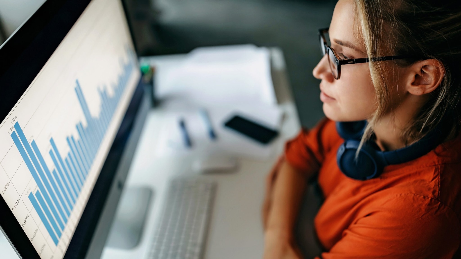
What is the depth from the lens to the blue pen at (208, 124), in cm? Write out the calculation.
Edge pixels: (202, 108), (214, 140)
Real span parallel to the image plane ≈ 11.8 cm
Span in the image = √((214 − 202)² + (140 − 108)²) = 34 px
Focal length ≈ 320 px
Distance from the camera = focal length × real span ÷ span in the image = 320 × 11.8 ÷ 34 = 111.1 cm
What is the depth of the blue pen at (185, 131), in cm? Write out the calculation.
Edge pixels: (180, 119), (190, 147)
Real span parallel to the image plane ≈ 10.1 cm
Span in the image = √((190 − 180)² + (147 − 119)²) = 30 px
Distance from the camera = focal length × real span ÷ span in the image = 320 × 10.1 ÷ 30 = 107.7 cm
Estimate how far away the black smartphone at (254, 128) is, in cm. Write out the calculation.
Edge pixels: (228, 120), (274, 138)
Real span parallel to the image plane ≈ 17.3 cm
Span in the image = √((274 − 228)² + (138 − 120)²) = 49 px
Distance from the camera = focal length × real span ÷ span in the image = 320 × 17.3 ÷ 49 = 113.0 cm
